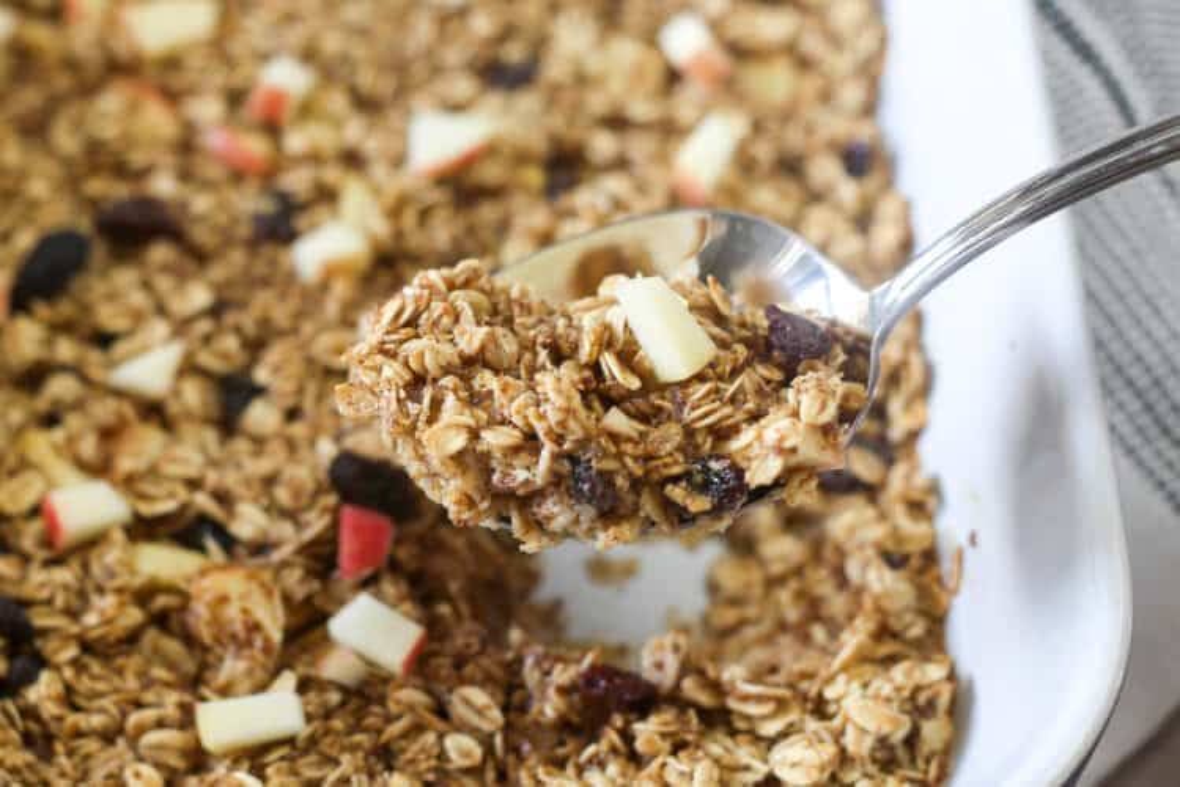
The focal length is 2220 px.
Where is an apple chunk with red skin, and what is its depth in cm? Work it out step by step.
Pixel: (378, 633)
Edges: (335, 614), (419, 653)
Size in the image = √((419 − 335)² + (653 − 614)²) = 93 px
Real size ≈ 1.6 cm
Distance from the camera = focal length × real size ÷ size in the image = 2220 × 1.6 ÷ 93 = 38.2 cm
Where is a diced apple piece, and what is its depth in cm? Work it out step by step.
Pixel: (249, 721)
Edges: (197, 729), (302, 710)
Size in the image = √((302 − 197)² + (729 − 710)²) = 107 px
Real size ≈ 1.8 cm
Distance from the camera = focal length × real size ÷ size in the image = 2220 × 1.8 ÷ 107 = 37.3 cm
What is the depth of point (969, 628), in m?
0.375
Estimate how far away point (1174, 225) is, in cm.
43.1
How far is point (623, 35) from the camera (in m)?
0.468
